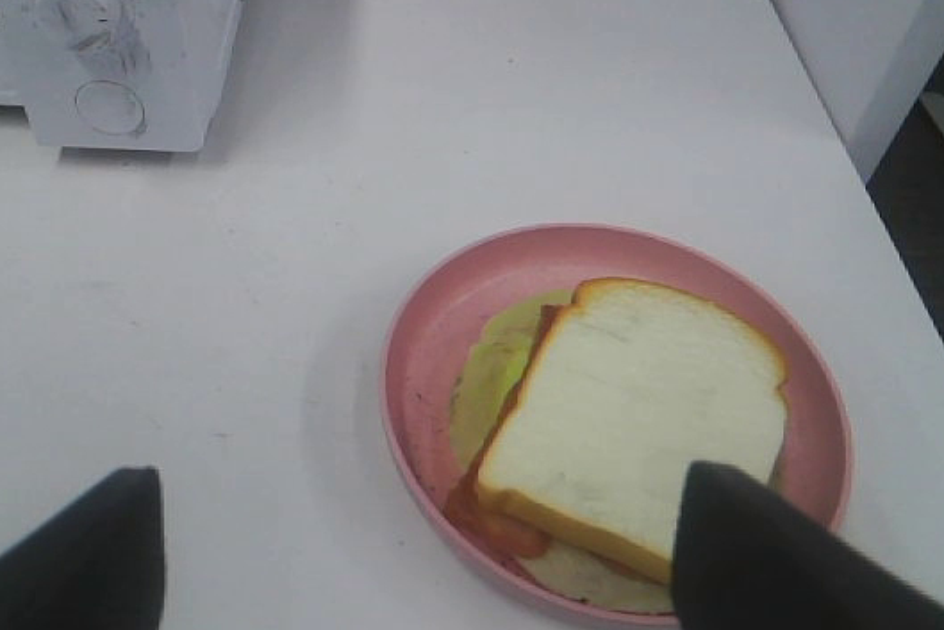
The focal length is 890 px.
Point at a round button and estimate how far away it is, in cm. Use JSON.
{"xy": [109, 107], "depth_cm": 48.6}
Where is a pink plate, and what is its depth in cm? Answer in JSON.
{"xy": [511, 268], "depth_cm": 46.1}
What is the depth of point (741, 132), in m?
0.576
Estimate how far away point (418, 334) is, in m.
0.429
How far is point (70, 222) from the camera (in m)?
0.493
